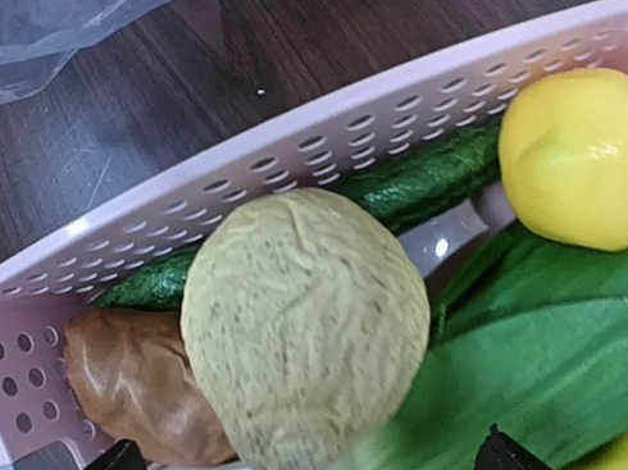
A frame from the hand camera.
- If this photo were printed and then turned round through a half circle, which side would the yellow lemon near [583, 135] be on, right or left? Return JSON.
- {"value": "left"}
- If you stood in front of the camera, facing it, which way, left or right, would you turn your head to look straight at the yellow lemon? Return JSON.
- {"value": "left"}
